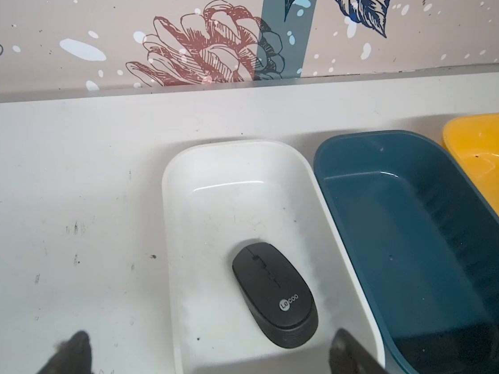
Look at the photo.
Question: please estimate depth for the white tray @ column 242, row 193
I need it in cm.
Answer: 37.9 centimetres

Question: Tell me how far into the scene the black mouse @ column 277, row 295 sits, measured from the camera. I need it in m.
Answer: 0.282 metres

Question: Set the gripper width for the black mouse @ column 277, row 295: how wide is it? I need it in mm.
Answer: 58 millimetres

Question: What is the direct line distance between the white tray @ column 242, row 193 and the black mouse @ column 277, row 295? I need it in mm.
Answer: 130 millimetres

